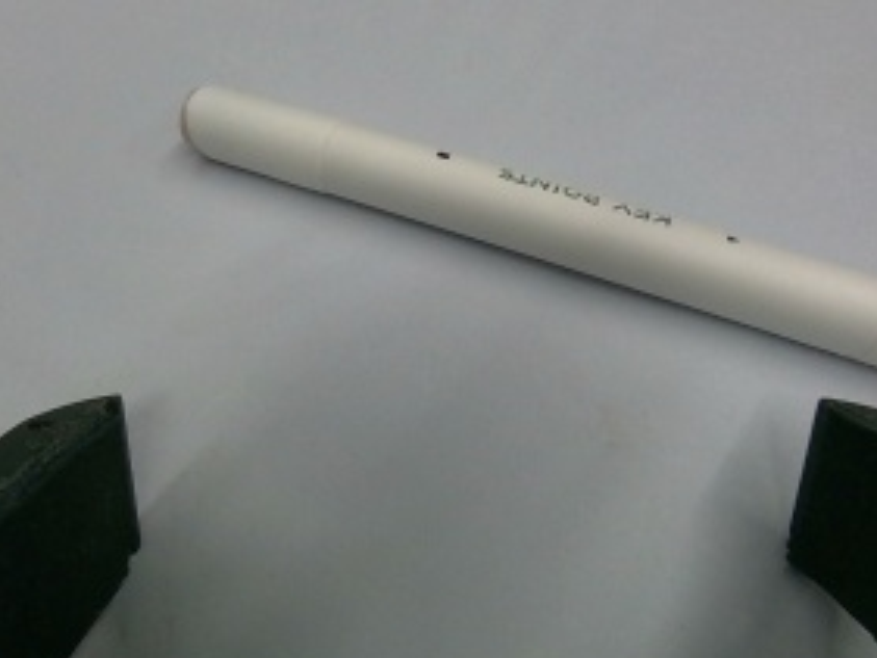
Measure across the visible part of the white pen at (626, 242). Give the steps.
Actual span ≈ 1.2 cm
Edges: (615, 280), (637, 209)
Span in pixels = √((637 − 615)² + (280 − 209)²) = 74 px
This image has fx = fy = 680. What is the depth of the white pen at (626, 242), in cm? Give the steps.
Depth = focal length × actual span / span in pixels = 680 × 1.2 / 74 = 11.0 cm
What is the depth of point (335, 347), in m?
0.113
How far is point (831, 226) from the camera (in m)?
0.124
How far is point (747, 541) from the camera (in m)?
0.099
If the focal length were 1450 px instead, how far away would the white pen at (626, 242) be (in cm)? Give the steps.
Depth = focal length × actual span / span in pixels = 1450 × 1.2 / 74 = 23.5 cm
